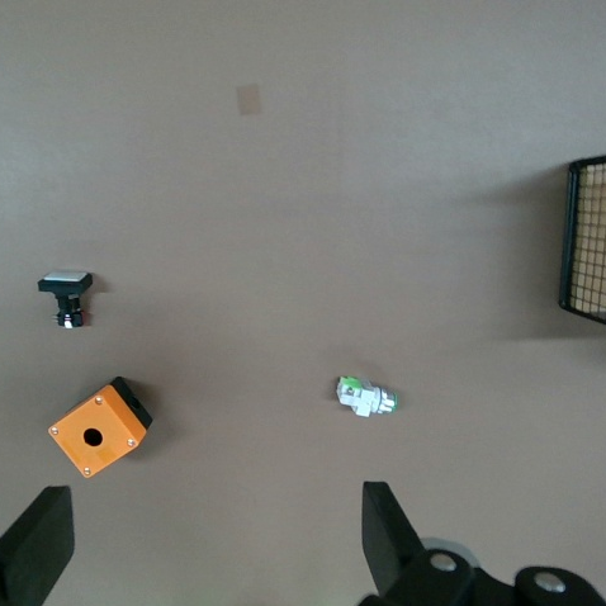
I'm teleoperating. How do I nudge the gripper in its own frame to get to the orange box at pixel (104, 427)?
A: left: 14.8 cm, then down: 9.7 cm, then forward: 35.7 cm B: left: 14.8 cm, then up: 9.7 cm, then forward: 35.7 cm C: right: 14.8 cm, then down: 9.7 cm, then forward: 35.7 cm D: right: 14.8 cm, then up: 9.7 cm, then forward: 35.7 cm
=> A
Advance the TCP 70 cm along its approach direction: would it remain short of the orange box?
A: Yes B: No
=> B
